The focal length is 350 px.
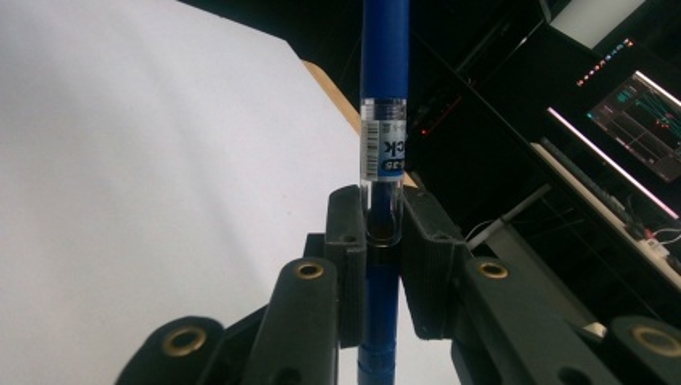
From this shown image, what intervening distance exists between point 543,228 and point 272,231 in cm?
183.7

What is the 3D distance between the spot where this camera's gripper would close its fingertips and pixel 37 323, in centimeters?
15.1

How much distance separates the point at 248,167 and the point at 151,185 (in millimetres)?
89

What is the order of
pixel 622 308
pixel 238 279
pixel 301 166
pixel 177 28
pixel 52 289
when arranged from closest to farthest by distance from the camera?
pixel 52 289 → pixel 238 279 → pixel 301 166 → pixel 177 28 → pixel 622 308

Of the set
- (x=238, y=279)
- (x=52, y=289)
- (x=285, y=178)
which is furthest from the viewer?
(x=285, y=178)

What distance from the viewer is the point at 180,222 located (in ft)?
0.74

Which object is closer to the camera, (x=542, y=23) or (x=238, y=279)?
(x=238, y=279)

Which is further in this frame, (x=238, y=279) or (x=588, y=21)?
(x=588, y=21)

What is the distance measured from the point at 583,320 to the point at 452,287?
169.3 centimetres

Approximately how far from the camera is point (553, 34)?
1.64 meters

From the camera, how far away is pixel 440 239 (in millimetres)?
67

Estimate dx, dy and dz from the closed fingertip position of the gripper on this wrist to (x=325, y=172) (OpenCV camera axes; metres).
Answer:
(-0.026, -0.028, 0.269)

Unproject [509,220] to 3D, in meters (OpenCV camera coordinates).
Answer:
(0.739, 0.125, 1.524)

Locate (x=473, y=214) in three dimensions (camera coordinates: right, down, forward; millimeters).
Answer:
(641, 107, 1695)

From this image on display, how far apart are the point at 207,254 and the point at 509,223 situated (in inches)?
61.22

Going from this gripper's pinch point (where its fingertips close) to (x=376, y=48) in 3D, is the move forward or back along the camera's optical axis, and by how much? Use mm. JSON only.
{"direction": "back", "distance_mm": 38}

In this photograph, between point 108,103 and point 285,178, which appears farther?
point 285,178

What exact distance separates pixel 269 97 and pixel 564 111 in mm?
1358

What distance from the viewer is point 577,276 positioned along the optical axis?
1701 mm

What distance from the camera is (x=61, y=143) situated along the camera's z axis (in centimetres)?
21.3

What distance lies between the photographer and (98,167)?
21.7cm

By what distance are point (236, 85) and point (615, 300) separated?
6.469 feet

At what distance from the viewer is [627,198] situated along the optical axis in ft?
4.19

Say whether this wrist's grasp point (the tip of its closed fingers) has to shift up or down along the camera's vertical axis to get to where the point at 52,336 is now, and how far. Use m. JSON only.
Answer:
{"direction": "down", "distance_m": 0.055}

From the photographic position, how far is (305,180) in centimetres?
34.8

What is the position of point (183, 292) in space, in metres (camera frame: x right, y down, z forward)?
(-0.088, 0.057, 0.195)

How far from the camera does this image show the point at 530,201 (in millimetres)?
1458
